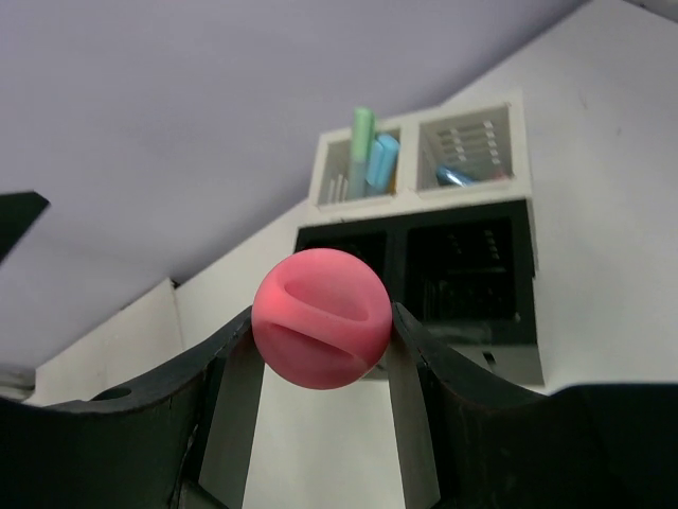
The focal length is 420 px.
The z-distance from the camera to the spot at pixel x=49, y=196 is 46.2 cm.
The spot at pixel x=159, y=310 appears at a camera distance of 59.3 cm.
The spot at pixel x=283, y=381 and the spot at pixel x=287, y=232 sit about 19.6 cm from each other.
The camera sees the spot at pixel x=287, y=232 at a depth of 55.7 cm.
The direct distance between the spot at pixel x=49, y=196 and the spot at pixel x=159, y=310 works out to 20.5 cm.
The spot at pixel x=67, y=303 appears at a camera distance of 58.4 cm.
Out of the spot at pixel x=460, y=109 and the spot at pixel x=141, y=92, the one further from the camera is the spot at pixel x=141, y=92.
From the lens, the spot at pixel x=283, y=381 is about 45.5 cm away.
